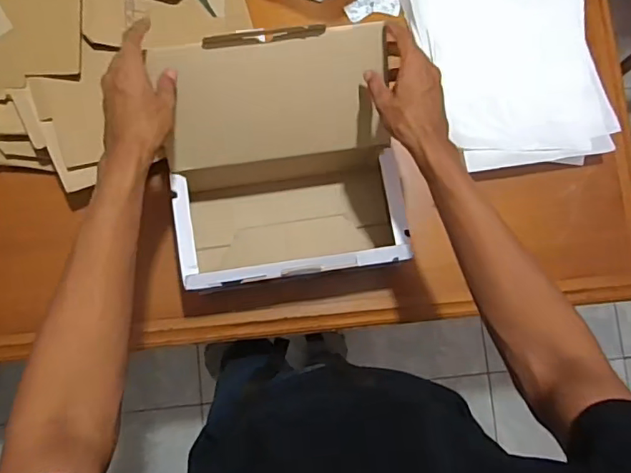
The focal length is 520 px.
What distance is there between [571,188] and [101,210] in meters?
0.653

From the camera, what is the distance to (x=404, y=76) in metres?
0.537

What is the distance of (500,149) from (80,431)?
0.609m

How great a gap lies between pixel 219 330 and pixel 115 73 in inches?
14.73

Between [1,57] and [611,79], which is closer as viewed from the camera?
[1,57]

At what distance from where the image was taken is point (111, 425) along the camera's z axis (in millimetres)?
387

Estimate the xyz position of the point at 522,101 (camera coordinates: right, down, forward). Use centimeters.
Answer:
(31.4, -20.6, 79.4)

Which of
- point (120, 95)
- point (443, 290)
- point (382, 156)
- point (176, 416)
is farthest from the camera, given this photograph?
point (176, 416)

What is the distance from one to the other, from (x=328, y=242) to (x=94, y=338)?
0.401 metres

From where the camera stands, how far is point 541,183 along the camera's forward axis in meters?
0.786

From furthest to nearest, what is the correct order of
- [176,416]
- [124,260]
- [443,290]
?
[176,416]
[443,290]
[124,260]

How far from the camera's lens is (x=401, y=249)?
0.632 meters

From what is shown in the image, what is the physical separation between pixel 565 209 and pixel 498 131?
0.503ft

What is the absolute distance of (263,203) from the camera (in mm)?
737

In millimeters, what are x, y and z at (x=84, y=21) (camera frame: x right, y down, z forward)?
(-302, -280, 682)

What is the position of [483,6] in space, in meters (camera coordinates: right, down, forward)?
(0.257, -0.353, 0.800)

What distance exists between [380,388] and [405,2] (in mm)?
562

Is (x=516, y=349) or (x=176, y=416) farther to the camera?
(x=176, y=416)

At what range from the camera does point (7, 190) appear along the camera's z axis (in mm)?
762

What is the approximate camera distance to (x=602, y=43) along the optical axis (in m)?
0.788

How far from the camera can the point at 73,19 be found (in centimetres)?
68.0

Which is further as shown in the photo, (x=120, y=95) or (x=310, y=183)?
(x=310, y=183)

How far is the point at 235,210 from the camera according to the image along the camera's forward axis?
0.732 meters
